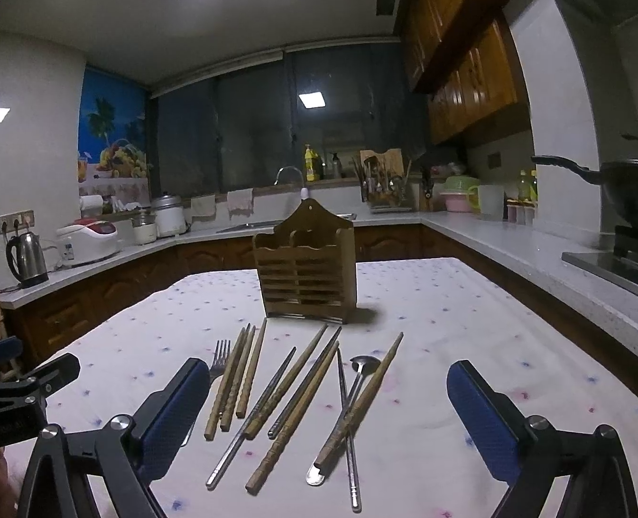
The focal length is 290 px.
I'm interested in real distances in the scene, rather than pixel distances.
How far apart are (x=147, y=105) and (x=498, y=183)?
2.92m

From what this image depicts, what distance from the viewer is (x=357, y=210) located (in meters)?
1.96

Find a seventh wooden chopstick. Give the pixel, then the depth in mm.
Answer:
(362, 400), 238 mm

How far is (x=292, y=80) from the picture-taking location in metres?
2.03

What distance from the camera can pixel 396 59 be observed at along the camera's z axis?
6.149 ft

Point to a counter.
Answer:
[504, 236]

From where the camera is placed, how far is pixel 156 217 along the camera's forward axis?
1779 mm

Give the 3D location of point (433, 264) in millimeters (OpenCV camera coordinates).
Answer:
(282, 12, 680)

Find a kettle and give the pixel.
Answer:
[28, 258]

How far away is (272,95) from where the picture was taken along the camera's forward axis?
81.83 inches

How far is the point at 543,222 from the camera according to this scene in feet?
2.49

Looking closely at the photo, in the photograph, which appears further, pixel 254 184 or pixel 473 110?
pixel 254 184

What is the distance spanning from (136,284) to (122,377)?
46.79 inches

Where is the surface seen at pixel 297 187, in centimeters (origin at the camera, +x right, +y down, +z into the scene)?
(-15.0, -50.3, 200.9)

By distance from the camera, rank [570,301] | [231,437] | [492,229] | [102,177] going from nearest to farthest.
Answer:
[231,437] < [570,301] < [492,229] < [102,177]

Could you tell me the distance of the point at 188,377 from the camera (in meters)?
0.09

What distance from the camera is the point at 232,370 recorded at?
0.31 m

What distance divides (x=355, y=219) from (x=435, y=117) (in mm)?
969

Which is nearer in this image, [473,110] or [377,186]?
[473,110]

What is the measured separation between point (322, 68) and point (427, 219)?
1575mm
